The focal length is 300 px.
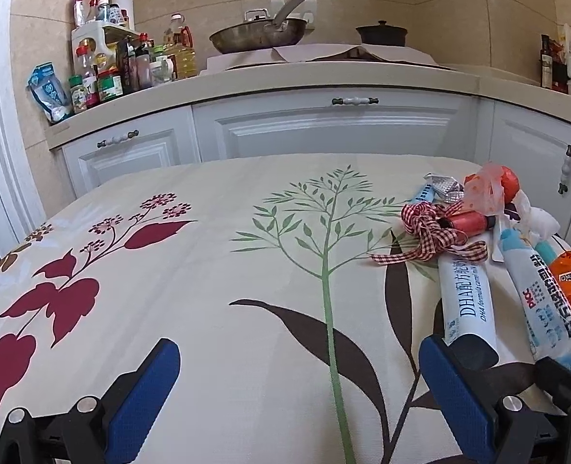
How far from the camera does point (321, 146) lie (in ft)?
2.358

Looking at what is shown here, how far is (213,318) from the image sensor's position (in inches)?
7.20

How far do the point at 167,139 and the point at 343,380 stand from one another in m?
0.678

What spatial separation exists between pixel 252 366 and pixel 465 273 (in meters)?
0.143

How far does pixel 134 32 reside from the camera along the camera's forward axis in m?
0.819

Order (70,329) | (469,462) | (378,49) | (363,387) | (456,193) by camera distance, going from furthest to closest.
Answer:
1. (378,49)
2. (456,193)
3. (70,329)
4. (363,387)
5. (469,462)

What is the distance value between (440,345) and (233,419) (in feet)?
0.327

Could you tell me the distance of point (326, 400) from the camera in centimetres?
12.5

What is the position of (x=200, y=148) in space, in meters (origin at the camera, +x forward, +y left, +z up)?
(0.689, 0.209, 0.208)

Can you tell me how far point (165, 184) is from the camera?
0.463 m

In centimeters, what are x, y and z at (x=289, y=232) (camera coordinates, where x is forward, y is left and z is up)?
(27.2, -0.4, 0.0)

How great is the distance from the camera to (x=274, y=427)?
0.114 m

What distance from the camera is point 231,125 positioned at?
2.203 feet

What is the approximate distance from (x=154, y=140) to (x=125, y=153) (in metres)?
0.088

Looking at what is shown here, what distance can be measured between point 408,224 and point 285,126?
1.741 ft

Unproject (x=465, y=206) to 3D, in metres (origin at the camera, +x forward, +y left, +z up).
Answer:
(0.242, -0.169, 0.028)

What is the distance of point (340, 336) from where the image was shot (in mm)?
161

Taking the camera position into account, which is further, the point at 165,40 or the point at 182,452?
the point at 165,40

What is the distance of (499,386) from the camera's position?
11.0 centimetres

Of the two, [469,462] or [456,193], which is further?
[456,193]

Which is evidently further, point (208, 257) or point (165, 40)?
point (165, 40)

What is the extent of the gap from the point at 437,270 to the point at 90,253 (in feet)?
1.149

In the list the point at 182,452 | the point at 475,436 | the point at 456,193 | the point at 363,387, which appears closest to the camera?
the point at 475,436
